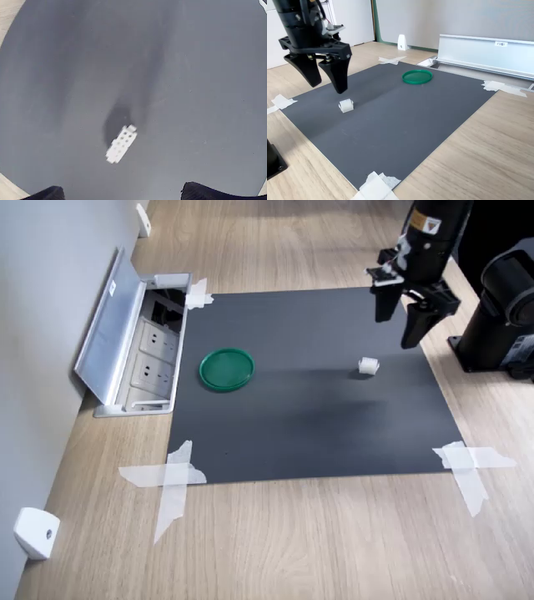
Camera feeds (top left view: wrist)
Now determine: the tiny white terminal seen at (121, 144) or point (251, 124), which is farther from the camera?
Point (251, 124)
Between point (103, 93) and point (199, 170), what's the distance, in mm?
109 mm
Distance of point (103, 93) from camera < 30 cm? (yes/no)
Yes
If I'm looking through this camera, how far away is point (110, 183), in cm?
14.1 cm
